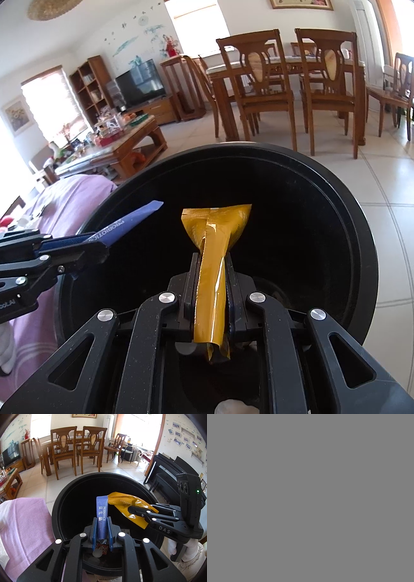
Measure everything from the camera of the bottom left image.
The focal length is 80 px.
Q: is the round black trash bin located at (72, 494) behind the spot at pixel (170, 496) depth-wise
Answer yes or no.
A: no
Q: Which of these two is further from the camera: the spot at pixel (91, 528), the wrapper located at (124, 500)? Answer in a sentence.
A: Between the spot at pixel (91, 528) and the wrapper located at (124, 500), the more distant from the lens is the wrapper located at (124, 500).
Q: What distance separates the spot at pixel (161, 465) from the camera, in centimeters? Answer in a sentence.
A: In camera coordinates, the spot at pixel (161, 465) has a depth of 105.3 centimeters.
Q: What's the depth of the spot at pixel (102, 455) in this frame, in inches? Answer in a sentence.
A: The spot at pixel (102, 455) appears at a camera distance of 64.3 inches.
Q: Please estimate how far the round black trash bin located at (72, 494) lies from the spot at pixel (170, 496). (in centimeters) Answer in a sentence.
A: From the round black trash bin located at (72, 494) to the spot at pixel (170, 496) it is 185.0 centimeters.
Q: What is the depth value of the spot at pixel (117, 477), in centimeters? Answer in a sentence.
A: The estimated depth of the spot at pixel (117, 477) from the camera is 25.4 centimeters.
